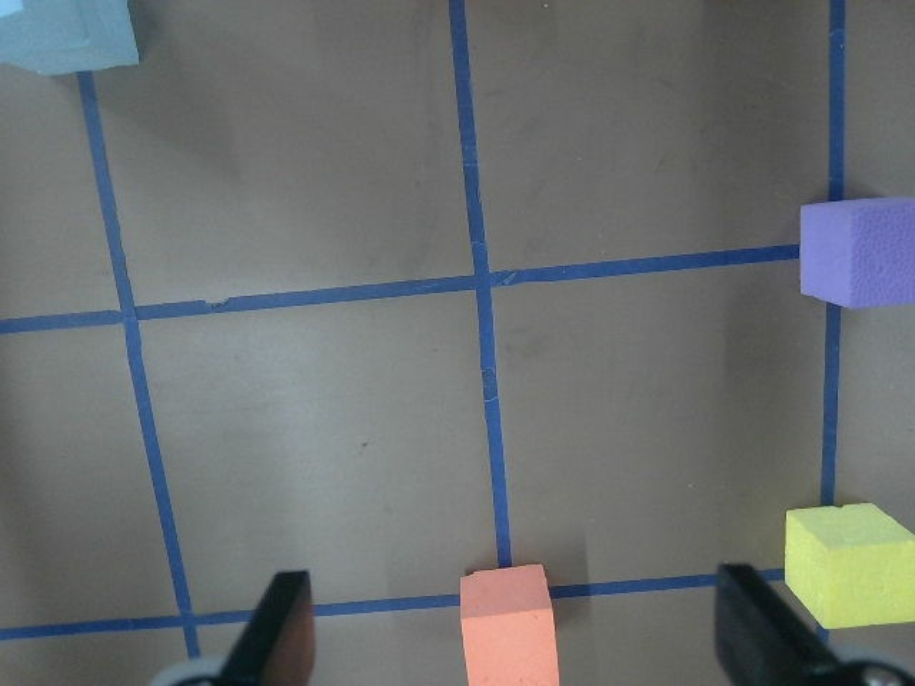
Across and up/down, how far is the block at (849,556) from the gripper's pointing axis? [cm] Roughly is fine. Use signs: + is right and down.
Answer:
[24, 11]
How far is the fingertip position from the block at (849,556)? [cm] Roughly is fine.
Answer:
37
